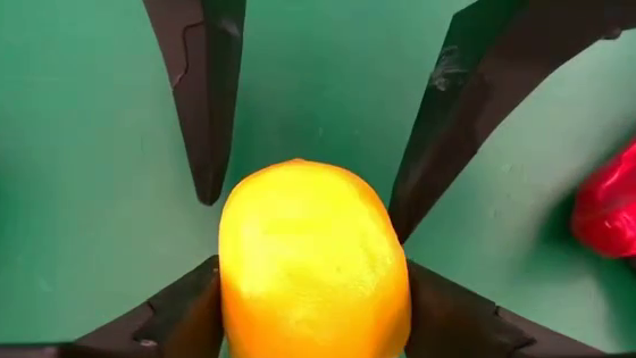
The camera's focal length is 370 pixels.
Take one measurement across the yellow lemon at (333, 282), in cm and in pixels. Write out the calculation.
Actual size ≈ 4.4 cm
Edge pixels: (222, 289), (407, 279)
Size in the image = sqrt((407 - 222)^2 + (289 - 279)^2) = 185 px
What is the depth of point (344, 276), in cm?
8.0
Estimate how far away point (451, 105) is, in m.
0.089
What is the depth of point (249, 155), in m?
0.143
